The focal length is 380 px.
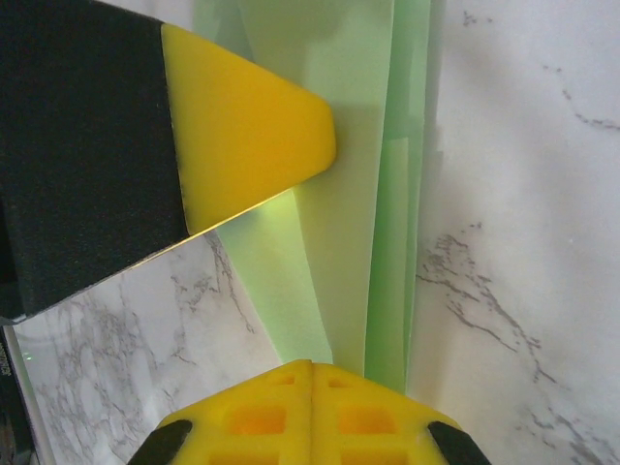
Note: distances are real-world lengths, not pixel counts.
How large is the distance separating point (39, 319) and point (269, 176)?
29.8cm

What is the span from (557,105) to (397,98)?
0.032 m

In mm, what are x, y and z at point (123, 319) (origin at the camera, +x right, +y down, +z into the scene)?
(-91, 41, 186)

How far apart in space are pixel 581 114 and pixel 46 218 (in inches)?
3.63

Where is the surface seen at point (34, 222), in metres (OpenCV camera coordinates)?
(-0.046, -0.002, 0.063)

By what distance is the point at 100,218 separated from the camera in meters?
0.064

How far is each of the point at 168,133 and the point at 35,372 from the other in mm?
324

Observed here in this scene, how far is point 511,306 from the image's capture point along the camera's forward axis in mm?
72

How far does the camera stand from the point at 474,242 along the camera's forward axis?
0.076 m

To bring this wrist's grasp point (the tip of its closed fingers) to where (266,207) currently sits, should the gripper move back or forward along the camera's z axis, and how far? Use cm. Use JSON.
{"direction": "forward", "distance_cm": 2.1}

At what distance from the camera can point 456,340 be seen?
0.078 metres

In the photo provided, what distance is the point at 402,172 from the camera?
0.283 ft

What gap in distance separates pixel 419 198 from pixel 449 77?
1.01 inches

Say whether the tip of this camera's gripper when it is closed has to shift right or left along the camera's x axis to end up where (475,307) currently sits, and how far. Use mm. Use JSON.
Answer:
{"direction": "right", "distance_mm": 33}

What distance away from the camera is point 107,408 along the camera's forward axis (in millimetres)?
200

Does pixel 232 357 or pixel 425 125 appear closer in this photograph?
pixel 425 125

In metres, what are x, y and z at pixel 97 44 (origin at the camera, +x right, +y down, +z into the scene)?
(-0.034, -0.031, 0.060)

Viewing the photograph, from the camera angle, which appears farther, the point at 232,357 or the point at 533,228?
the point at 232,357

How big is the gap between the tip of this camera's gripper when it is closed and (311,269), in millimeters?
29

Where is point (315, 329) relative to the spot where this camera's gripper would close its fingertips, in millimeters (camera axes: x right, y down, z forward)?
(1, -10, 11)

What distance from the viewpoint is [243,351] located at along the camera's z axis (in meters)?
0.125

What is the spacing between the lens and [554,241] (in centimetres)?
6.7

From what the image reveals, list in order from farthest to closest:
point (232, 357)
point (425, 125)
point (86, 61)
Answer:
point (232, 357) > point (425, 125) > point (86, 61)

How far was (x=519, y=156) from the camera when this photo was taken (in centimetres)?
7.1

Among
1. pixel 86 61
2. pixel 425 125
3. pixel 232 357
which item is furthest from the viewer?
pixel 232 357

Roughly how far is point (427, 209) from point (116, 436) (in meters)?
0.197
